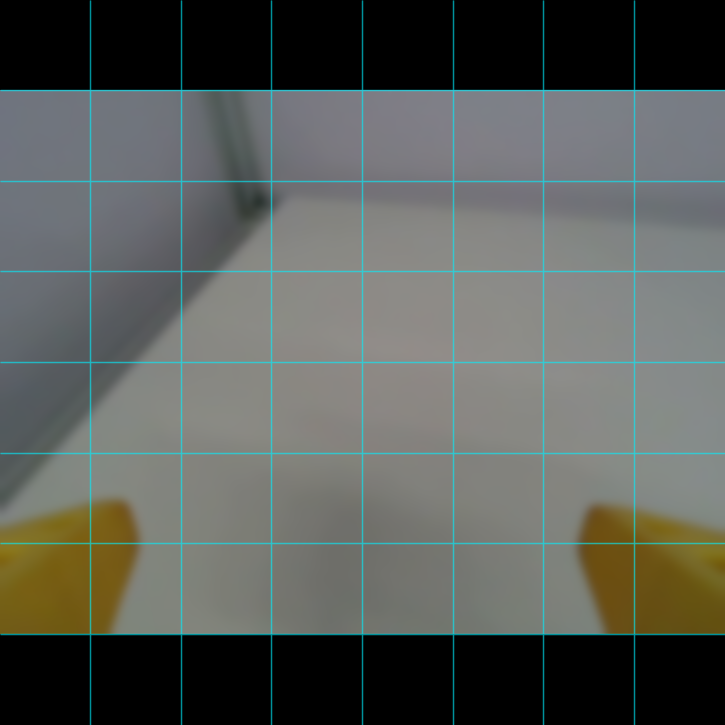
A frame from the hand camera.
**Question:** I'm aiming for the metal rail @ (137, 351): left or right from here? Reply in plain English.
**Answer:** Left.

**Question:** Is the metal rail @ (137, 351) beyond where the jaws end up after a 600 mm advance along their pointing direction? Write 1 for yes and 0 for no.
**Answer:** 0

